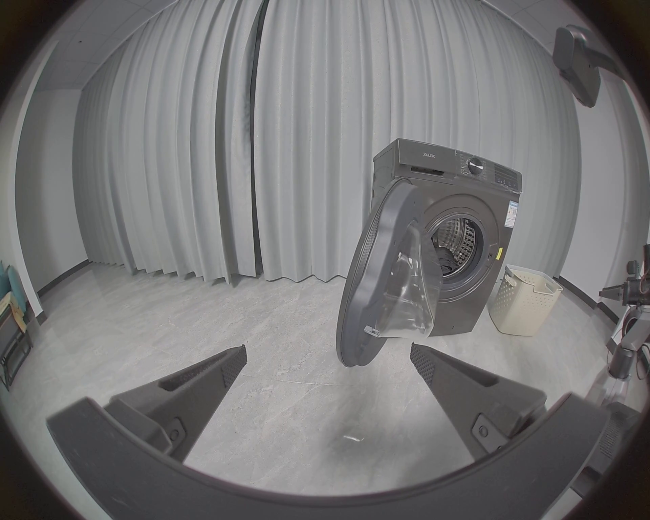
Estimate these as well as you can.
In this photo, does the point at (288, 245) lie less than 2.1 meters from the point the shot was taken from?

Yes

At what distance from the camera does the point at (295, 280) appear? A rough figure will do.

1.26 meters

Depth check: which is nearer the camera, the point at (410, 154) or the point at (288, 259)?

The point at (410, 154)

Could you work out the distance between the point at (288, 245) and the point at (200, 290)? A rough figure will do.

0.74 meters

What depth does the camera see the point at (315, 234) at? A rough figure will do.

1.16 meters

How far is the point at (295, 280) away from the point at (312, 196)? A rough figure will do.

0.60 meters

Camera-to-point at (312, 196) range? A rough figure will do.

1.07 meters

